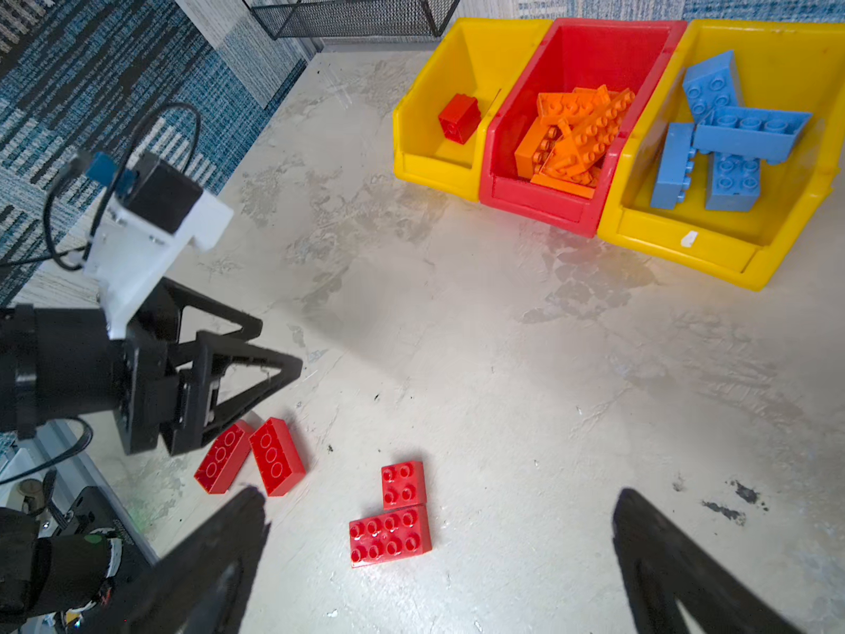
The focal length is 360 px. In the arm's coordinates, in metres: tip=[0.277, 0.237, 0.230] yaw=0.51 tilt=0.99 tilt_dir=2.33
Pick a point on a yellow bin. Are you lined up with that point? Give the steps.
Yellow bin: pixel (805, 67)
Where the gripper would land if it went straight down: (532, 512)
Offset right in the picture ≈ 0.249 m
Offset up in the picture ≈ 0.283 m
Picture right, in the arm's axes = (cos(yaw), sin(yaw)) = (cos(0.51), sin(0.51)) = (0.873, 0.488)
Picture up, in the arm's axes = (-sin(yaw), cos(yaw)) = (-0.488, 0.873)
Move = offset right × picture right + offset up × picture up = 0.249 × (0.873, 0.488) + 0.283 × (-0.488, 0.873) = (0.079, 0.369) m
New position = tip + move = (0.277, 0.237) + (0.079, 0.369) = (0.356, 0.606) m
Distance to move = √(0.079² + 0.369²) = 0.377 m
Lined up (within 0.02 m)? 0.377 ≥ 0.02, so no
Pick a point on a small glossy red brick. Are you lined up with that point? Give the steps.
Small glossy red brick: pixel (404, 492)
Where the gripper would land if it went straight down: (532, 512)
Offset right in the picture ≈ -0.100 m
Offset up in the picture ≈ 0.014 m
Picture right, in the arm's axes = (cos(yaw), sin(yaw)) = (cos(0.51), sin(0.51)) = (0.873, 0.488)
Picture up, in the arm's axes = (-sin(yaw), cos(yaw)) = (-0.488, 0.873)
Move = offset right × picture right + offset up × picture up = -0.100 × (0.873, 0.488) + 0.014 × (-0.488, 0.873) = (-0.094, -0.037) m
New position = tip + move = (0.277, 0.237) + (-0.094, -0.037) = (0.183, 0.200) m
Distance to move = √((-0.094)² + (-0.037)²) = 0.101 m
Lined up (within 0.02 m)? 0.101 ≥ 0.02, so no
